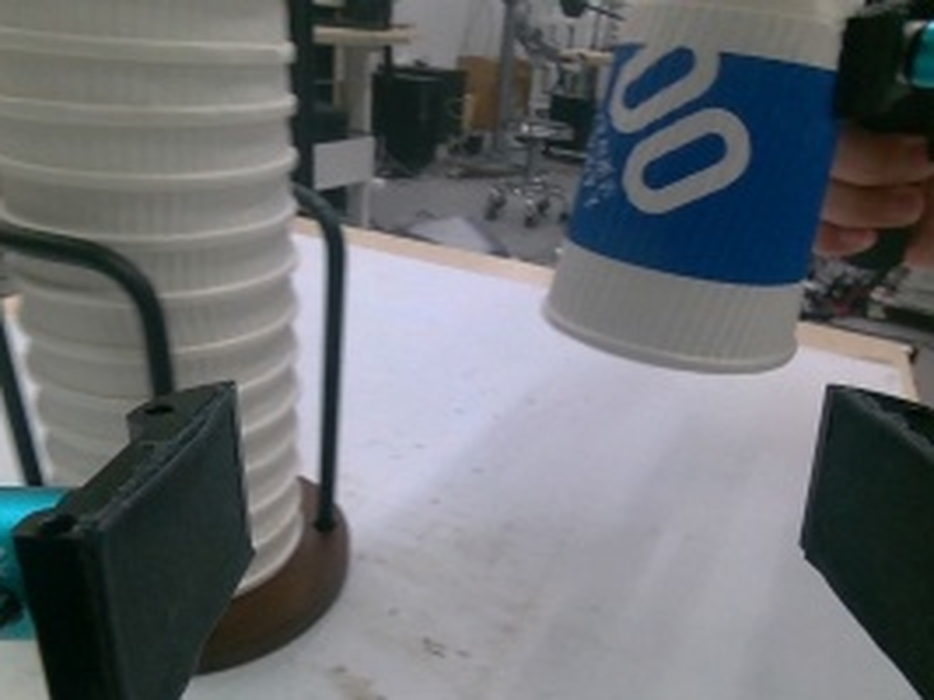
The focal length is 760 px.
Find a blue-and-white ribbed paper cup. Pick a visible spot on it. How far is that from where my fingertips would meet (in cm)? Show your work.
Where the fingertips would meet: pixel (523, 469), depth ≈ 11.4 cm
Blue-and-white ribbed paper cup: pixel (676, 288), depth ≈ 19.2 cm
Forward = object depth - fingertip depth = 19.2 - 11.4 = 7.8 cm
Right of the fingertips ≈ 4.6 cm
Down from the fingertips ≈ -4.1 cm
Distance = sqrt(forward^2 + right^2 + down^2) = sqrt(7.8^2 + 4.6^2 + (-4.1)^2) = 9.9 cm
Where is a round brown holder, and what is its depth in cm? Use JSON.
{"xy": [274, 610], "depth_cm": 24.1}
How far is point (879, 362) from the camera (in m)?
0.516
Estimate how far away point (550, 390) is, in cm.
42.8
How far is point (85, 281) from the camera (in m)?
0.185
